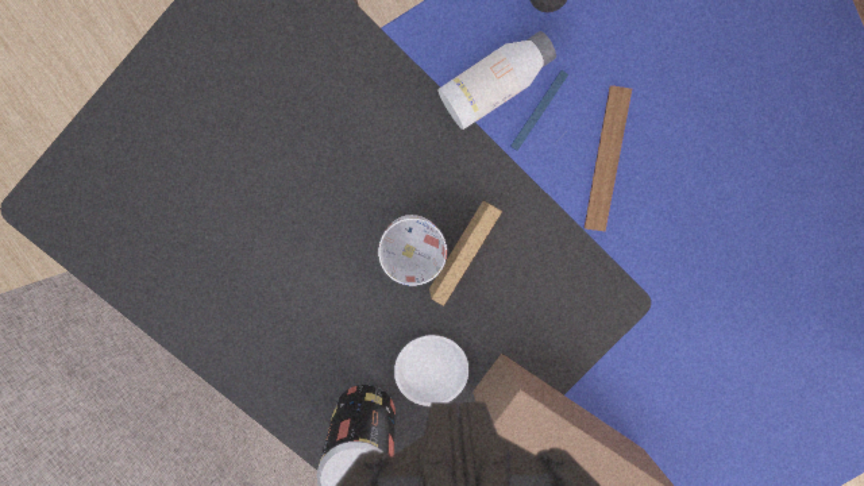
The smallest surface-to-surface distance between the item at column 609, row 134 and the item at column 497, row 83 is 6.9 cm.
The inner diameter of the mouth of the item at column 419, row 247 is 6.1 cm.
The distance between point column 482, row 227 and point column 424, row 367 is 17.1 cm.
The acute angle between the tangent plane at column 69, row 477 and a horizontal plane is 90°.
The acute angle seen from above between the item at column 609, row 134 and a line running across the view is 82°.
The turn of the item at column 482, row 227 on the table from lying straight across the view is 59°.
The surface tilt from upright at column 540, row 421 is 90°.
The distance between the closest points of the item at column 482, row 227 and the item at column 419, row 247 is 1.0 cm.
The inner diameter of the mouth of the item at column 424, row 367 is 7.2 cm.
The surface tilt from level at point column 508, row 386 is 90°.
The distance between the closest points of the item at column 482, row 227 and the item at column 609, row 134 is 9.8 cm.
